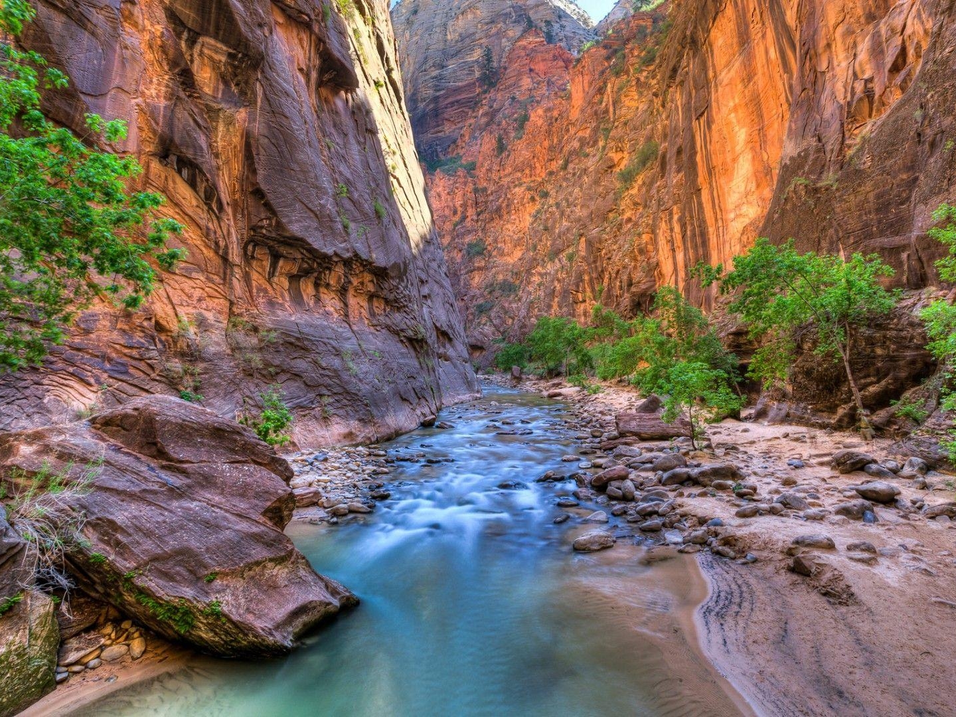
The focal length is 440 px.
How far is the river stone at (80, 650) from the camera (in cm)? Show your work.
Opposite edges: (57, 663), (102, 636)
Real size ~ 44.1 cm
Size in pixels = sqrt((102 - 57)**2 + (663 - 636)**2) = 52 px
Depth = focal length * real size / size in pixels = 440 * 44.1 / 52 = 373.2 cm
